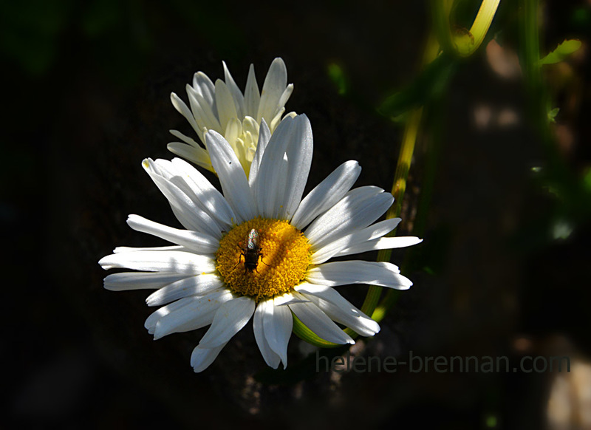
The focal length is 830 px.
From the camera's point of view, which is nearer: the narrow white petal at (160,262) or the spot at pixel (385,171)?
the narrow white petal at (160,262)

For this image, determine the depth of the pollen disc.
approx. 19.3 centimeters

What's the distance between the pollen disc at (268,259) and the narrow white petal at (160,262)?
approx. 2.5 centimeters

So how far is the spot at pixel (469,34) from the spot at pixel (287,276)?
approx. 7.2 centimeters

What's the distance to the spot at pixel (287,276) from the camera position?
approx. 19.4 centimeters

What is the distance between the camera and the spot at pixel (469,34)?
approx. 19.8 centimeters

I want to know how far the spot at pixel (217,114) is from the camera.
approx. 20.4 centimeters

